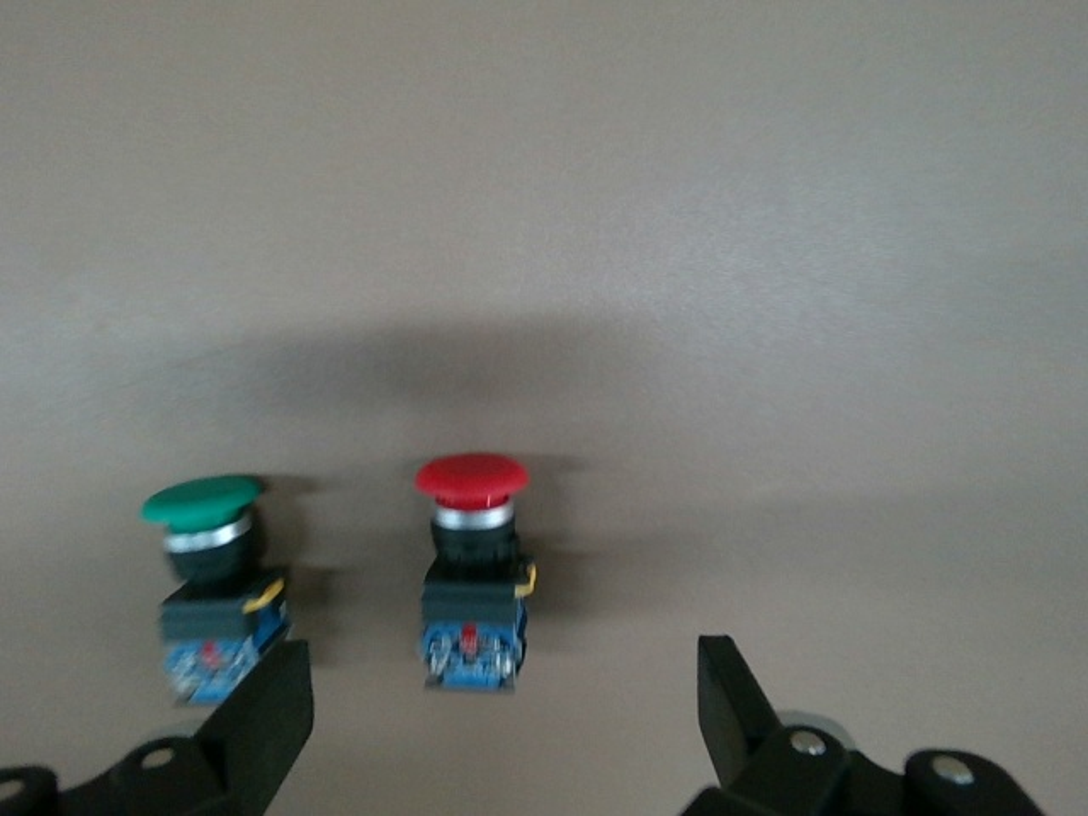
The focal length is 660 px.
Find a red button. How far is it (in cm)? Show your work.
Location: (470, 480)
Opposite edges: (417, 487), (527, 476)
Size in pixels = sqrt((527 - 417)^2 + (487 - 476)^2) = 111 px
Real size: about 3.8 cm
Distance from the camera = focal length * real size / size in pixels = 660 * 3.8 / 111 = 22.6 cm
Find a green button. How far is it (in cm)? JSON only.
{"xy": [198, 505], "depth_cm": 22.4}
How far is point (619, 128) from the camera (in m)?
0.226
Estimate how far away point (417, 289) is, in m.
0.239
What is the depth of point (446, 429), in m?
0.245
